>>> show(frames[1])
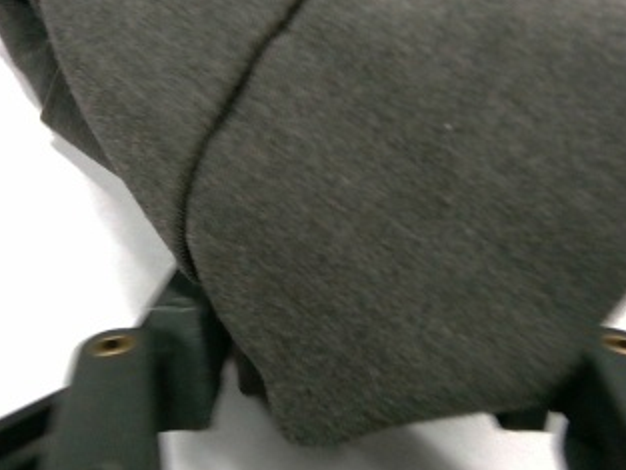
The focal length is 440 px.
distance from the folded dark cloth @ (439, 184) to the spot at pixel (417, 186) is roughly 0.3 centimetres
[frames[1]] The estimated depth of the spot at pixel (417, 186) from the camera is 6.6 centimetres.
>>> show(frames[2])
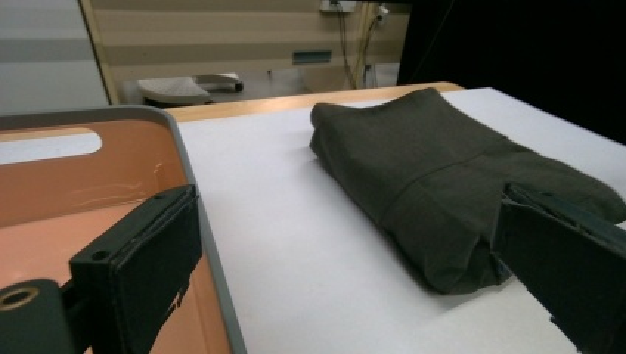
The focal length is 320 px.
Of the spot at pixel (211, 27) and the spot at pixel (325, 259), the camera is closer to the spot at pixel (325, 259).
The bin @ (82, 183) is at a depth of 25.9 centimetres.
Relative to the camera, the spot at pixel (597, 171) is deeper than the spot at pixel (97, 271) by 34.7 centimetres.
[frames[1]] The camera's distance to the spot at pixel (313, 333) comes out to 7.1 centimetres.
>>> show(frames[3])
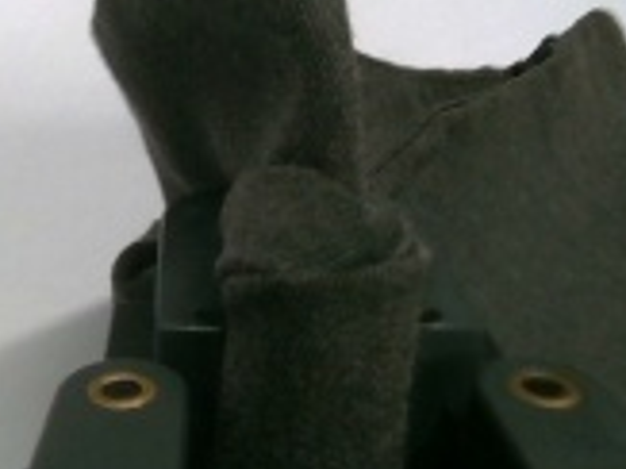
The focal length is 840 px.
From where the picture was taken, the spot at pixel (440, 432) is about 8.5 centimetres away.
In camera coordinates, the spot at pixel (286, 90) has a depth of 10.0 centimetres.
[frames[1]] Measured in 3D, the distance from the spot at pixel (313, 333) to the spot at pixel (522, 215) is 3.7 centimetres.
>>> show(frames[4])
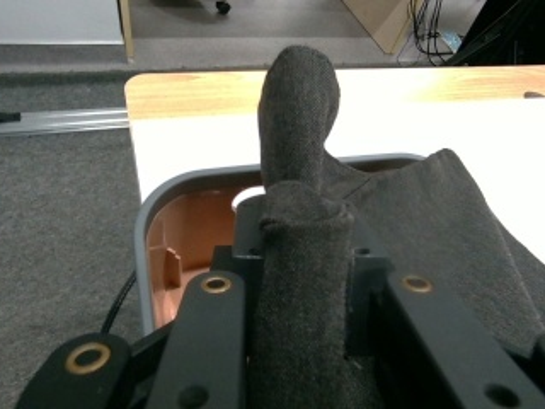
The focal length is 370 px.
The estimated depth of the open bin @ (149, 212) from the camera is 16.9 centimetres.
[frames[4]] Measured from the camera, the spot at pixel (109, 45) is 125.0 centimetres away.
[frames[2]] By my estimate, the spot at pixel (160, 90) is 172.6 centimetres from the camera.
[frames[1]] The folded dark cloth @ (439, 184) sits 6.5 centimetres from the camera.
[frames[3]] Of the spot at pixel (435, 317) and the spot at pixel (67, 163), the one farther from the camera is the spot at pixel (67, 163).
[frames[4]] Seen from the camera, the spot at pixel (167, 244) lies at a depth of 20.6 centimetres.
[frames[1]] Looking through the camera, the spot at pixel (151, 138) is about 7.4 centimetres away.
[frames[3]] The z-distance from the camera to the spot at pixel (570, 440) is 7.2 centimetres.
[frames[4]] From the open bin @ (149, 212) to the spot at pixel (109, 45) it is 131.8 centimetres.
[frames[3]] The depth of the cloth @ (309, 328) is 7.3 centimetres.
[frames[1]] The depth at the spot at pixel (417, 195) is 6.6 centimetres.
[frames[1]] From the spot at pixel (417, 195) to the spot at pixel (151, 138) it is 4.5 centimetres.
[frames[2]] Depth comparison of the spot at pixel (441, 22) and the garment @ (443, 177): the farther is the spot at pixel (441, 22).
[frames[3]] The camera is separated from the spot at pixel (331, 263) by 7.6 centimetres.
